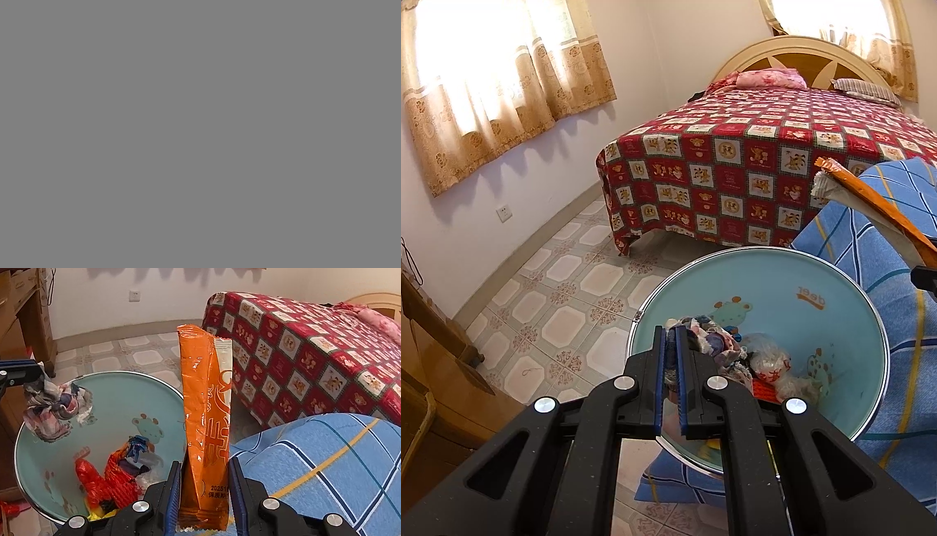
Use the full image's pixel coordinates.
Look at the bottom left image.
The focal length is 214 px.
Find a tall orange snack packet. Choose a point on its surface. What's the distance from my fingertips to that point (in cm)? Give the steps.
Where the fingertips would meet: at (204, 471), depth ≈ 12.9 cm
Tall orange snack packet: at (205, 420), depth ≈ 11.4 cm
Ahead = object depth - fingertip depth = 11.4 - 12.9 = -1.5 cm
Right of the fingertips ≈ 0.1 cm
Down from the fingertips ≈ -3.2 cm
Distance = √(ahead² + right² + down²) = √((-1.5)² + 0.1² + (-3.2)²) = 3.5 cm
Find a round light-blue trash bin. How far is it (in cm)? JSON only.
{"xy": [43, 462], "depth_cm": 22.3}
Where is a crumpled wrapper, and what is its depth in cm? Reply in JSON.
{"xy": [53, 407], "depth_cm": 18.3}
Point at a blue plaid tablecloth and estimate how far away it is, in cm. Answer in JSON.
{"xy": [326, 462], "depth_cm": 20.2}
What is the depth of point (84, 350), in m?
1.423
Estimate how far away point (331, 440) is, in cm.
22.9
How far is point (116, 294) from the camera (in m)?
1.342
